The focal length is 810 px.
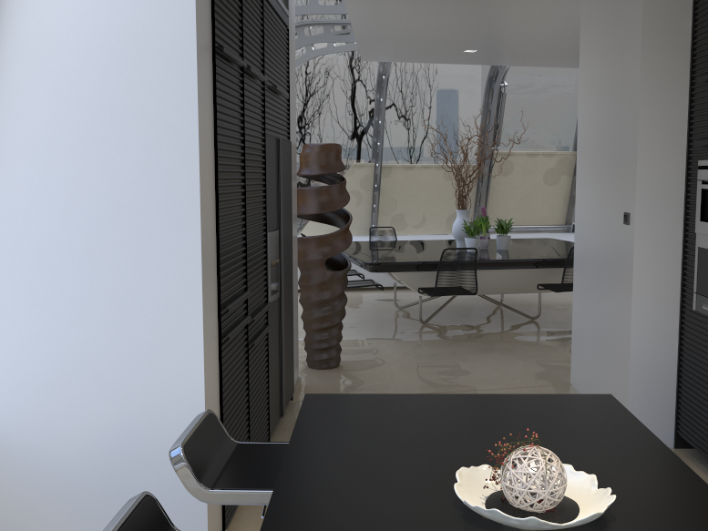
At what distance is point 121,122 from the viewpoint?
10.00 feet

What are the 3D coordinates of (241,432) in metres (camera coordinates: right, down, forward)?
(-0.53, 0.79, 3.85)

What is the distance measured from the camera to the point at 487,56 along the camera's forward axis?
8.97 metres

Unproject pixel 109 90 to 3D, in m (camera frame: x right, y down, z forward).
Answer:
(-0.91, -0.65, 3.03)

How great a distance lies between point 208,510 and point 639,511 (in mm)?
1960

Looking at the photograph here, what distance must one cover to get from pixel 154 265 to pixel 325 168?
340cm

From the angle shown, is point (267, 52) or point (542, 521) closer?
point (542, 521)

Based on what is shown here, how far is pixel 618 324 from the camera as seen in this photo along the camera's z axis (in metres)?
4.83

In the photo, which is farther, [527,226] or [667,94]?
[527,226]

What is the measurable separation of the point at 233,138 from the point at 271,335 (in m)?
1.45

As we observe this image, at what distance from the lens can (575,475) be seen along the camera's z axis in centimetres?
184

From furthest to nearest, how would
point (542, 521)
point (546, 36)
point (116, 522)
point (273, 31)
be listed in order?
point (546, 36)
point (273, 31)
point (116, 522)
point (542, 521)

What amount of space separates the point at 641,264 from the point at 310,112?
271 inches

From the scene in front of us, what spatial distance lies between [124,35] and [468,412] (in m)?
1.85

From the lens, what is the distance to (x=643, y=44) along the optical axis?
4397mm

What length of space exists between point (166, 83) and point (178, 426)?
131 centimetres

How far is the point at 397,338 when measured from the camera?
25.7 feet

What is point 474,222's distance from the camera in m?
8.61

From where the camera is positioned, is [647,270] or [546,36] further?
[546,36]

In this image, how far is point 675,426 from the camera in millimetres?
4613

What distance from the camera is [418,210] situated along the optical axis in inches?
453

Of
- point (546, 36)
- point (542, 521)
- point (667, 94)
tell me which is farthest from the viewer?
point (546, 36)

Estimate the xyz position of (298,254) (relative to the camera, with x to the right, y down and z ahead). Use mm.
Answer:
(-447, -88, 6519)
